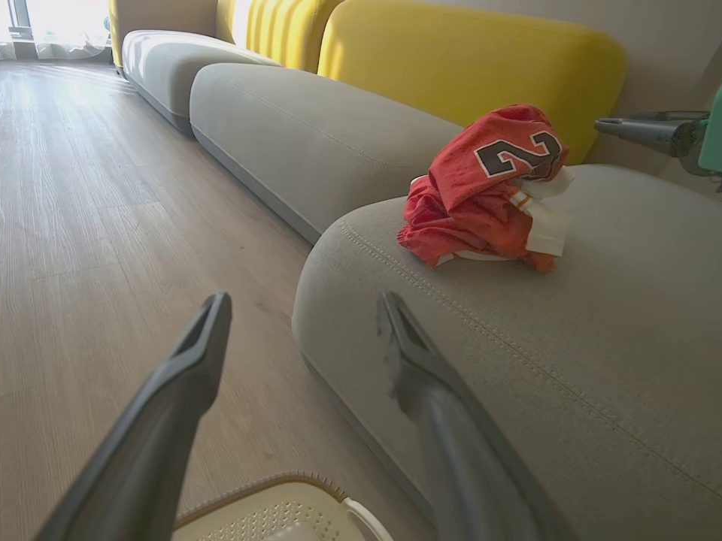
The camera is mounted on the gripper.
### What's the depth to the spot at pixel (676, 59)?
approximately 106.8 centimeters

### Which lies at a shorter distance from the camera: the spot at pixel (455, 344) or the spot at pixel (124, 68)?
the spot at pixel (455, 344)

### What's the straight distance from the spot at pixel (676, 59) over to the clothing at (483, 195)?
approximately 112.2 centimeters

